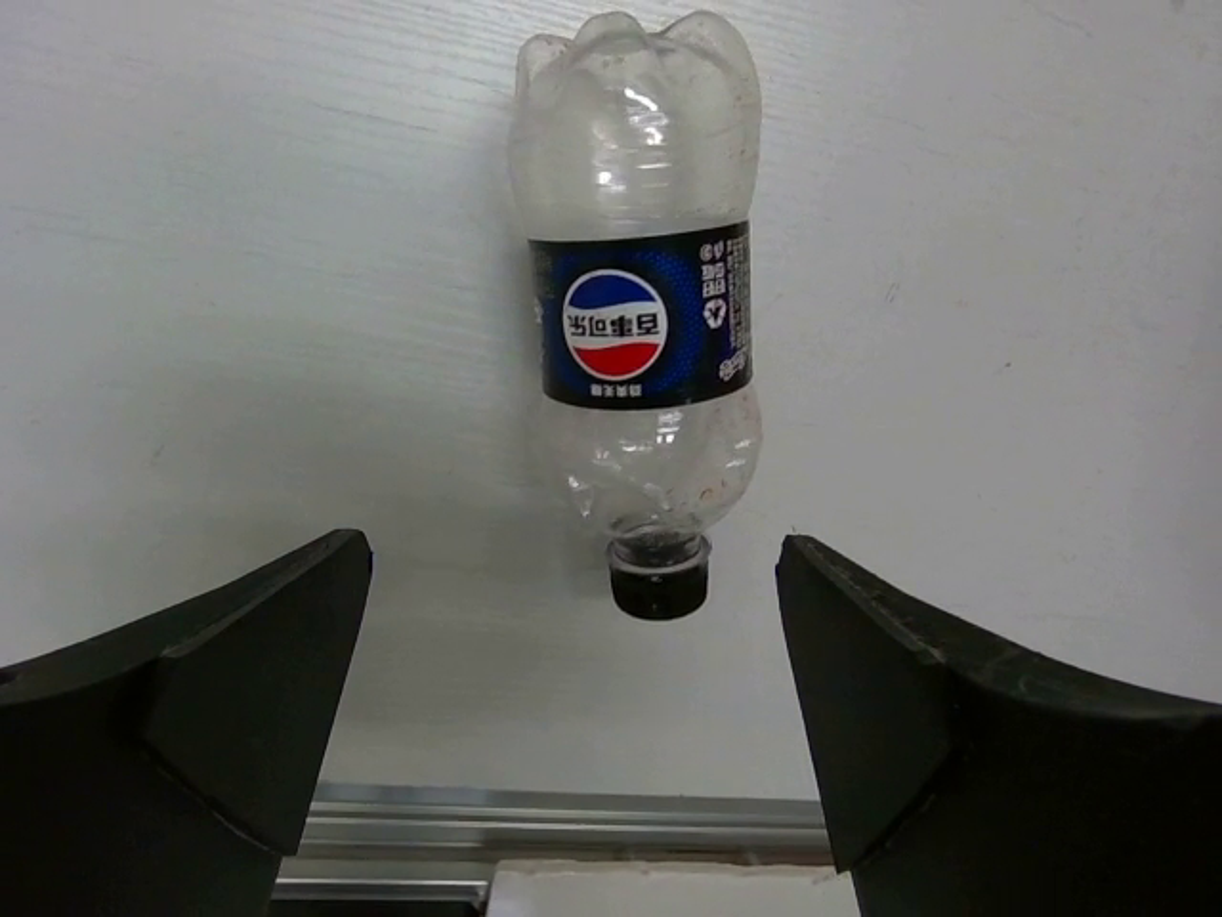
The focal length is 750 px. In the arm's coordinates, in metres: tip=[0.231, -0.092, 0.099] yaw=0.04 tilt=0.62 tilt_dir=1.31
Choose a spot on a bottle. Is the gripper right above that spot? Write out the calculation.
Bottle: pixel (634, 138)
Spot straight below the gripper: (521, 436)
Error right in the image ≈ 0.021 m
Error up in the image ≈ 0.081 m
Image right, in the arm's axes = (cos(yaw), sin(yaw)) = (cos(0.04), sin(0.04)) = (0.999, 0.040)
Image up, in the arm's axes = (-sin(yaw), cos(yaw)) = (-0.040, 0.999)
Move = error right × image right + error up × image up = 0.021 × (0.999, 0.040) + 0.081 × (-0.040, 0.999) = (0.018, 0.082) m
Target = tip + move = (0.231, -0.092) + (0.018, 0.082) = (0.249, -0.010) m
Distance to move = √(0.018² + 0.082²) = 0.084 m
Lined up (within 0.02 m)? 0.084 ≥ 0.02, so no
